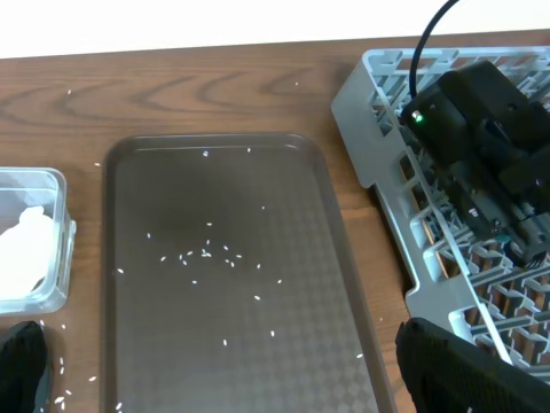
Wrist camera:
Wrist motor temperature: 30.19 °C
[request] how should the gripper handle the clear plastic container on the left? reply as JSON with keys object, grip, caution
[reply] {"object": "clear plastic container", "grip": "hold gently by the outer sides", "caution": "keep it level so the white contents don't spill"}
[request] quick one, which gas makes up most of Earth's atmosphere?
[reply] Nitrogen
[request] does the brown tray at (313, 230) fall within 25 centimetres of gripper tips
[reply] No
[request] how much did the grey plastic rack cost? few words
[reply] Can't tell from a photo.
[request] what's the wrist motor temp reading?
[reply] The wrist motor temperature is 30.19 °C.
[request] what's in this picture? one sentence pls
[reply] A dark tray with small white bits scattered on it sits on a wood-grain table, between a clear container of white stuff and a grey plastic rack with a black device and cable.
